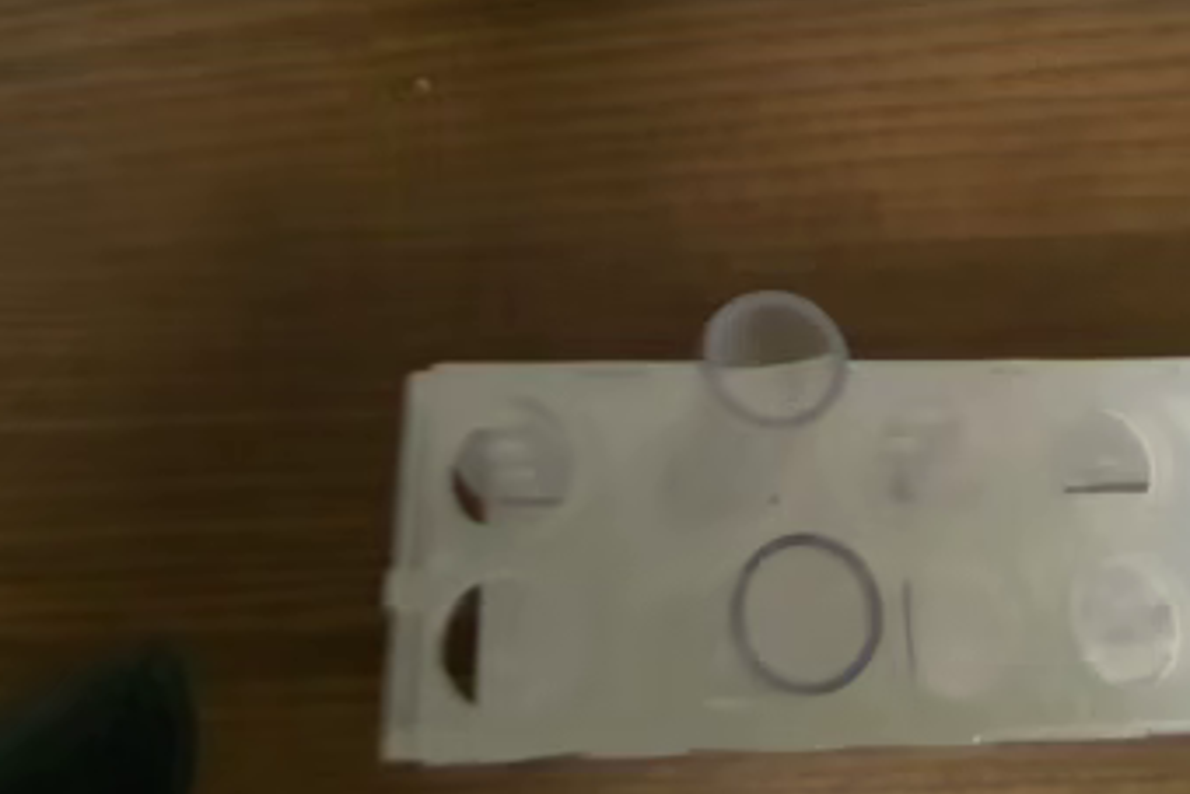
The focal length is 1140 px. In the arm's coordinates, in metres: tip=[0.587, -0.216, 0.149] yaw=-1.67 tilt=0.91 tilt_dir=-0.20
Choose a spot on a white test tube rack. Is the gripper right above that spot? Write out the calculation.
White test tube rack: at (1002, 652)
Going straight down, the gripper lands at: (700, 739)
Offset right in the picture ≈ 0.041 m
Offset up in the picture ≈ 0.013 m
Picture right, in the arm's axes = (cos(yaw), sin(yaw)) = (cos(-1.67), sin(-1.67)) = (-0.099, -0.995)
Picture up, in the arm's axes = (-sin(yaw), cos(yaw)) = (0.995, -0.099)
Move = offset right · picture right + offset up · picture up = 0.041 · (-0.099, -0.995) + 0.013 · (0.995, -0.099) = (0.009, -0.042) m
Target = tip + move = (0.587, -0.216) + (0.009, -0.042) = (0.596, -0.258) m
Length of the move = √(0.009² + (-0.042)²) = 0.043 m
Lined up (within 0.02 m)? 0.043 ≥ 0.02, so no
